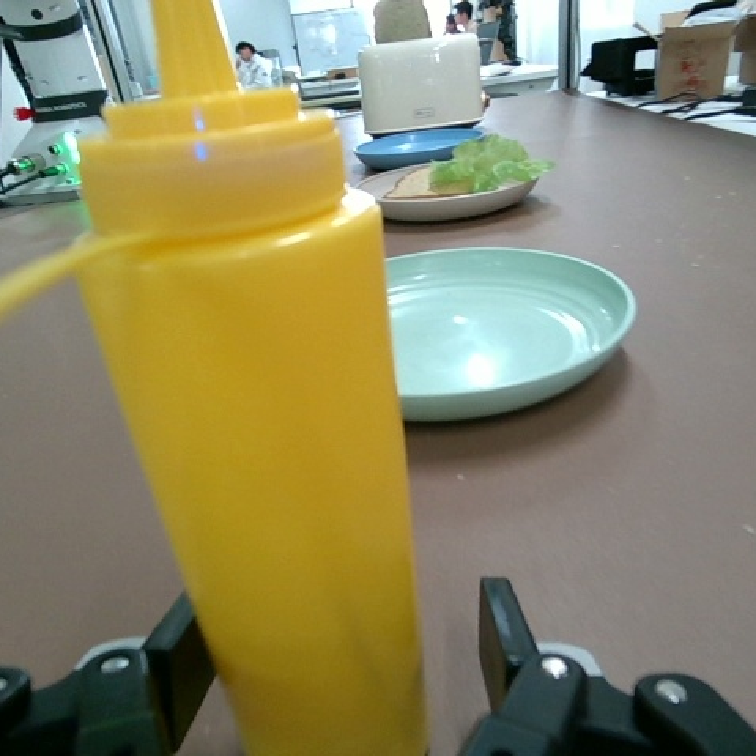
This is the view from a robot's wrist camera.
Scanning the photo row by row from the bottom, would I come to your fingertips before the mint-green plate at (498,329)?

Yes.

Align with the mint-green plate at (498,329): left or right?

Should be right.

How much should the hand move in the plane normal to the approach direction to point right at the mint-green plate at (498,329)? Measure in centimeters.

Go 7.2 cm to the right and 6.7 cm up.

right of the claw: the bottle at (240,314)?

no

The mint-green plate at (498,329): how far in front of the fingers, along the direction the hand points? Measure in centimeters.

Looks like 19.6 cm.

